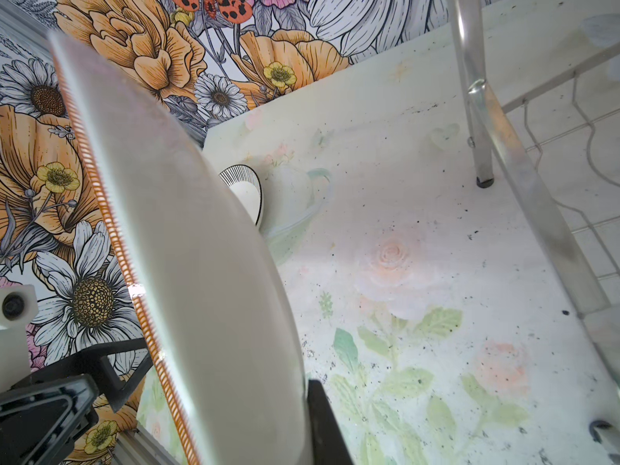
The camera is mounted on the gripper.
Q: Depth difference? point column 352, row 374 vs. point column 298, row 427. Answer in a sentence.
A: From the viewpoint, point column 352, row 374 is farther than point column 298, row 427 by approximately 26.5 centimeters.
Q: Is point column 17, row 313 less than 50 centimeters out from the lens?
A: Yes.
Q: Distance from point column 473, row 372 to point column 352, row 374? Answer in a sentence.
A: The real-world distance between point column 352, row 374 and point column 473, row 372 is approximately 13.1 centimeters.
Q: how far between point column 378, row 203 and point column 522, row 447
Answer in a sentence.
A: The vector from point column 378, row 203 to point column 522, row 447 has a length of 27.3 centimeters.
